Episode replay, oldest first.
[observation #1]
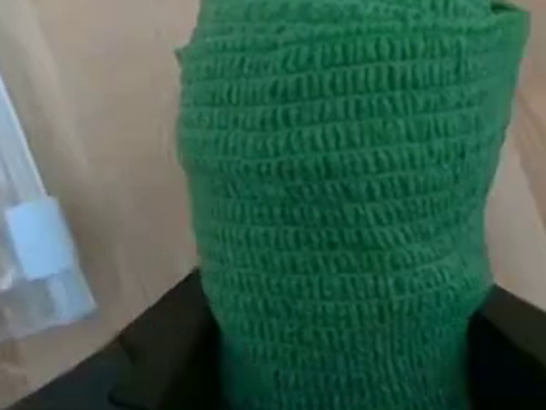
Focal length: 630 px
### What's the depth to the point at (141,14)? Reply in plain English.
The camera is 126 mm from the point at (141,14).

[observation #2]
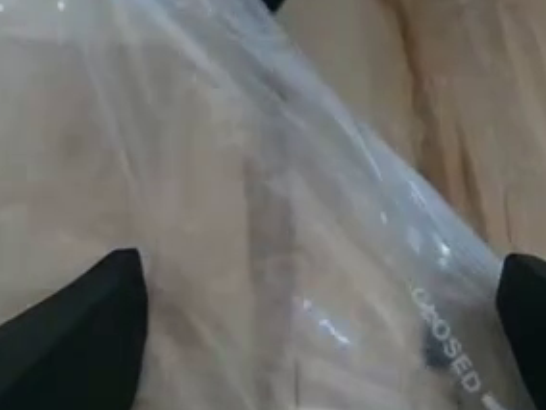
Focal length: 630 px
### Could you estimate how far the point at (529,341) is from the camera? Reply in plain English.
Approximately 99 mm.

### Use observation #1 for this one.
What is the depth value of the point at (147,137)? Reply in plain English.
Roughly 127 mm.

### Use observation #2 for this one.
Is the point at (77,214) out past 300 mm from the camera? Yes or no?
No.

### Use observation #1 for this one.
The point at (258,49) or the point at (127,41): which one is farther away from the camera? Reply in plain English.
That's the point at (127,41).

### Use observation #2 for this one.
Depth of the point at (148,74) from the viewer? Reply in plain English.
Depth: 130 mm.

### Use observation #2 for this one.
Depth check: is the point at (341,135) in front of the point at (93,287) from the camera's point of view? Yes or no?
No.

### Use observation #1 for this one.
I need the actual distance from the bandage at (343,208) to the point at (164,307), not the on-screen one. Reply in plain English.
It's about 28 mm.

